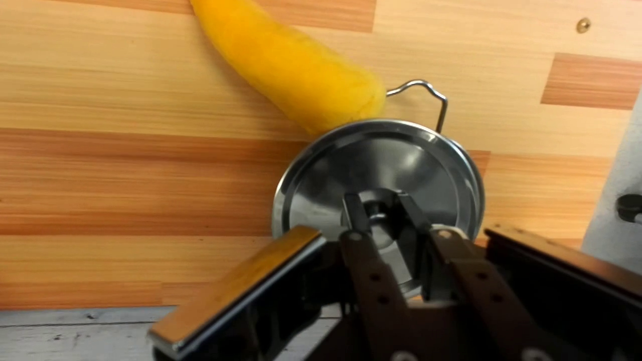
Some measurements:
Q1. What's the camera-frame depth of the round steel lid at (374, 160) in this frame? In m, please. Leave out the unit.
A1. 0.168

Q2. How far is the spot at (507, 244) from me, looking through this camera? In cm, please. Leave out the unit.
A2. 12.2

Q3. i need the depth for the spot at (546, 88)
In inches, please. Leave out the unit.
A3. 8.4

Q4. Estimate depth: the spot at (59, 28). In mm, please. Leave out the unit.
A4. 170

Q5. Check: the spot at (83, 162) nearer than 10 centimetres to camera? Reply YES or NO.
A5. NO.

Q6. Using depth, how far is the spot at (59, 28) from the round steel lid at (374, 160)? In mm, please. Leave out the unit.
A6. 157

